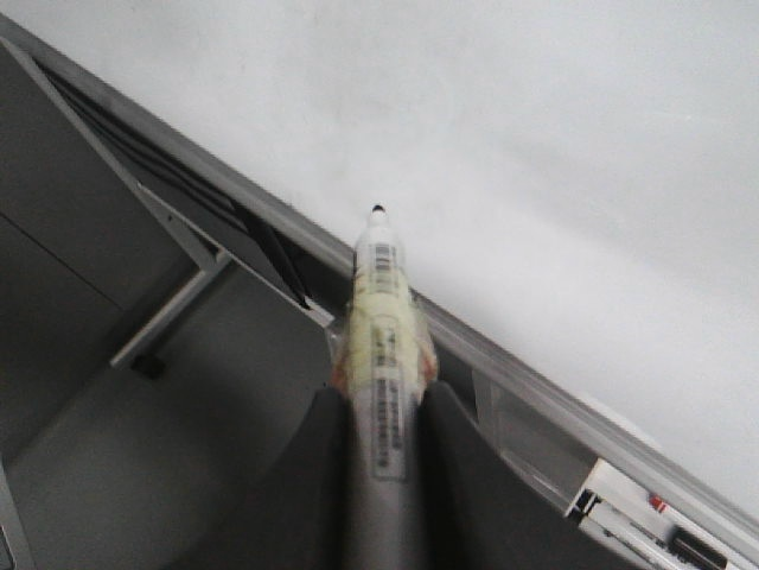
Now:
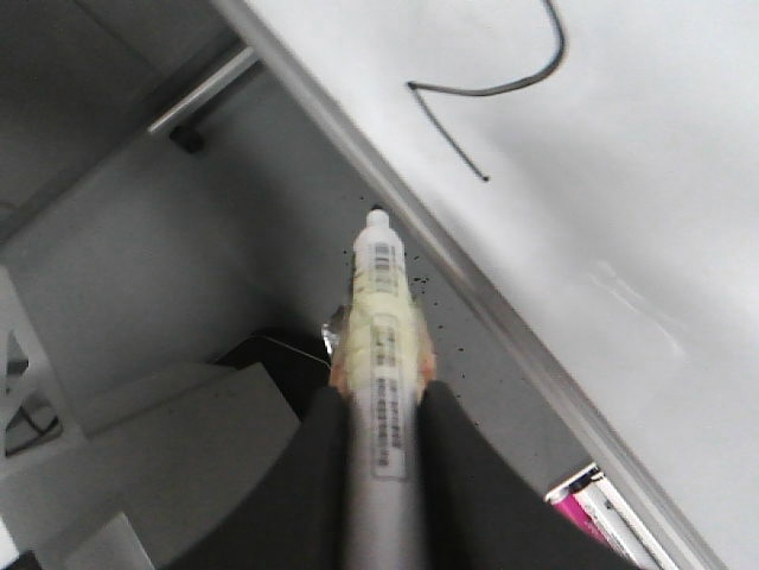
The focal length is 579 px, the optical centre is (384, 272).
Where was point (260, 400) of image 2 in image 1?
out of view
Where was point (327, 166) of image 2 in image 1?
[288, 361]
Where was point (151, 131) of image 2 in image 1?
[113, 364]
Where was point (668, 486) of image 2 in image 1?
[614, 412]
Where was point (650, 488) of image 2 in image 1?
[603, 423]
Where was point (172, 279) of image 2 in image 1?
[141, 511]
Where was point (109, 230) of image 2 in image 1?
[72, 474]
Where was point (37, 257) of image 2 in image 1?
out of view
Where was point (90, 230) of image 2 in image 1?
[52, 478]
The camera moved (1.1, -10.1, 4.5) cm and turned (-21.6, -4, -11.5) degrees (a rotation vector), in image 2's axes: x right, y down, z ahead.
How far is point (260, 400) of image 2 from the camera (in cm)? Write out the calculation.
Match in image 1: out of view, so can't triangulate
Estimated depth ≈ 89.7 cm
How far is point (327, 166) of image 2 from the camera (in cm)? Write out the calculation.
Match in image 1: (288, 361)
Lens distortion: small
With the camera's turn undone = (288, 361) rotated by (21.6, 4, 11.5) degrees = (334, 124)
Shift in y = 124 - 166 = -42 px
Pixels from centre = 124 - 272 = -148 px
Depth = (focal length * move down - pixels from centre * move ahead) / shift = (579 * (-10.1) - (-148) * 4.5) / (-42) = (-5847.9 - (-666)) / (-42) = -5181.9 / (-42) = 123.4 cm
